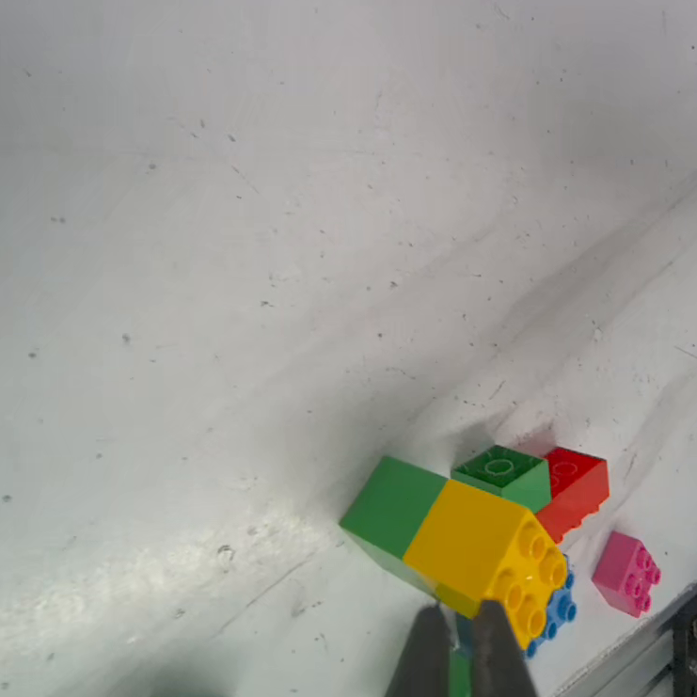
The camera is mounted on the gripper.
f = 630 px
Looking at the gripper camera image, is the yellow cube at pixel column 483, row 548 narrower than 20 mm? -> no
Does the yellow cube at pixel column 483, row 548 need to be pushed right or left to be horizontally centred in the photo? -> left
